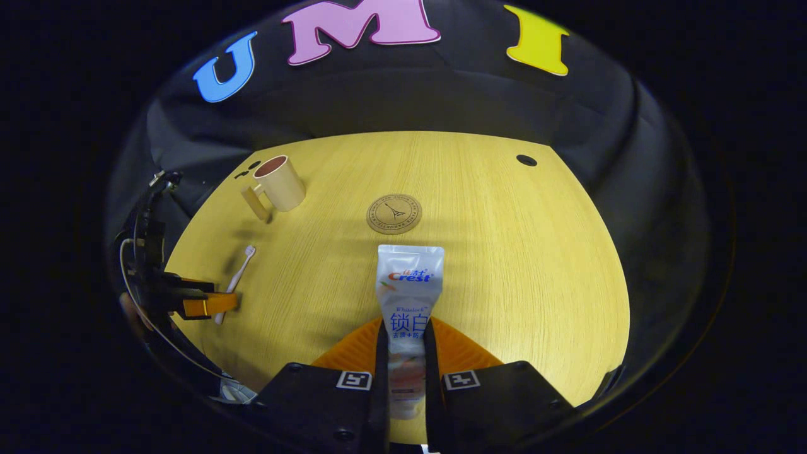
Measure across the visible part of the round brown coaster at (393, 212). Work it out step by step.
True span ~ 9.2 cm
Edge pixels: (367, 214), (421, 214)
Span in the image = 421 - 367 = 54 px
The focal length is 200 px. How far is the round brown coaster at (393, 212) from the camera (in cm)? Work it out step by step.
Depth = focal length * true span / span in the image = 200 * 9.2 / 54 = 34.1 cm
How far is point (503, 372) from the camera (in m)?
0.06
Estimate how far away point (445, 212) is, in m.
0.34
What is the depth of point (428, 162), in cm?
44.1
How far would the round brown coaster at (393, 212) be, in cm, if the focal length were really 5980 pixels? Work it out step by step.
Depth = focal length * true span / span in the image = 5980 * 9.2 / 54 = 1018.8 cm
